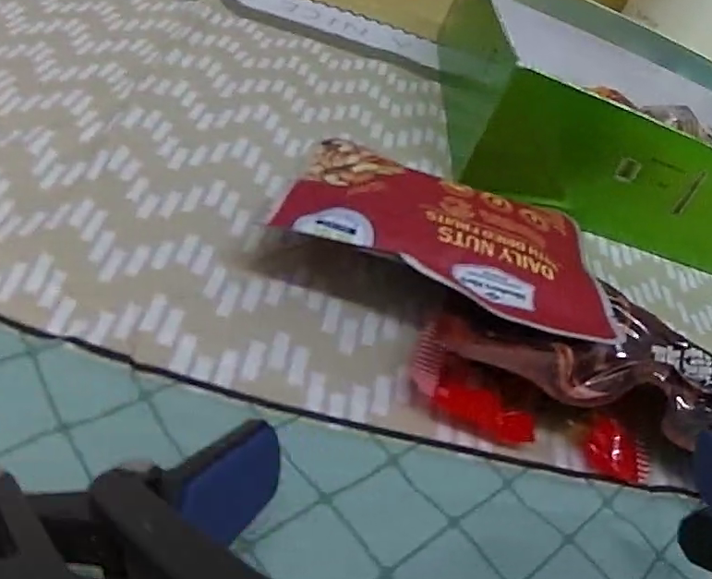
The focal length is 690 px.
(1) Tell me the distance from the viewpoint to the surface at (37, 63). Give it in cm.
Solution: Depth: 29.0 cm.
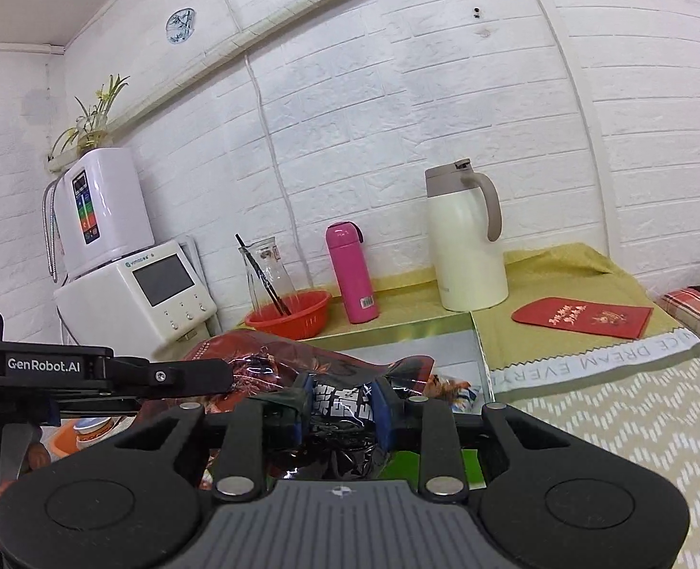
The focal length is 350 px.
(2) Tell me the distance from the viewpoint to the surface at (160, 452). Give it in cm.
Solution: Depth: 6.0 cm.
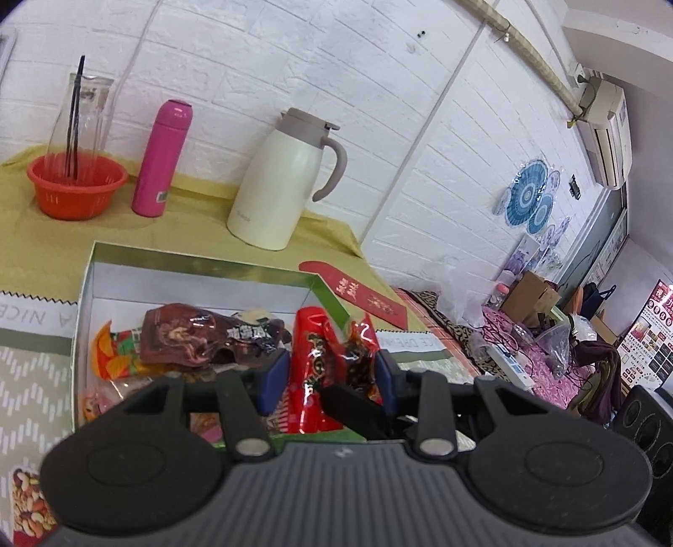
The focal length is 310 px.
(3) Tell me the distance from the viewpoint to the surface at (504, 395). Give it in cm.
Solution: Depth: 8.4 cm.
